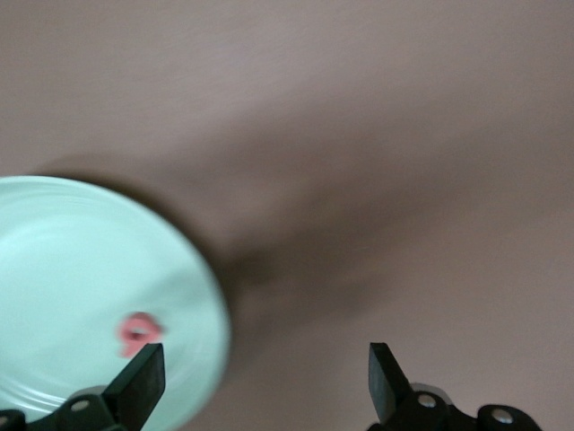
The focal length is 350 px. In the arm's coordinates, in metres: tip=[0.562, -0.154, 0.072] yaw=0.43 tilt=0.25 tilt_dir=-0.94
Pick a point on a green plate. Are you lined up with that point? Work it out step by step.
Green plate: pixel (91, 259)
Going straight down, the gripper lands at: (268, 273)
Error right in the picture ≈ -0.113 m
Error up in the picture ≈ 0.018 m
Picture right, in the arm's axes = (cos(yaw), sin(yaw)) = (cos(0.43), sin(0.43)) = (0.909, 0.417)
Picture up, in the arm's axes = (-sin(yaw), cos(yaw)) = (-0.417, 0.909)
Move = error right × picture right + error up × picture up = -0.113 × (0.909, 0.417) + 0.018 × (-0.417, 0.909) = (-0.110, -0.031) m
Target = tip + move = (0.562, -0.154) + (-0.110, -0.031) = (0.452, -0.185) m
Length of the move = √((-0.110)² + (-0.031)²) = 0.114 m
Lined up (within 0.02 m)? 0.114 ≥ 0.02, so no
